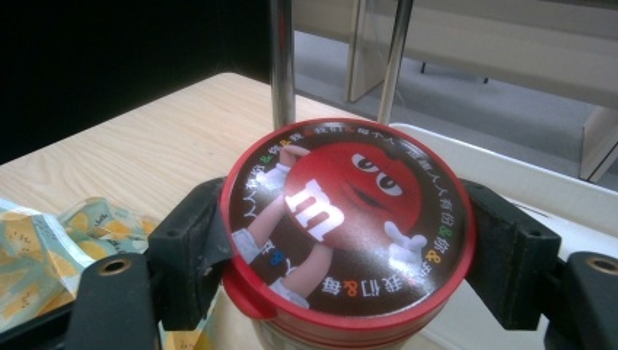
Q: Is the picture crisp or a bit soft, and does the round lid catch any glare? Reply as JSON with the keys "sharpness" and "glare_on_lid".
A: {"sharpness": "a bit soft", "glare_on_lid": true}
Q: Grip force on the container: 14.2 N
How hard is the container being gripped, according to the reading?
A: 14.2 N
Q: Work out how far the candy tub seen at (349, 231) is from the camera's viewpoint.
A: 7.7 centimeters
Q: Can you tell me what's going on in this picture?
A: A black two-sided gripper is around a round container with a red-rimmed M&M's lid, above a light wood-look table with a patterned wrapper lying to the left.
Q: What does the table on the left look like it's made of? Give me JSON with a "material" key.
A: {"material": "light wood or wood-look laminate"}
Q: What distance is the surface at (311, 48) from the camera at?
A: 251.4 centimeters
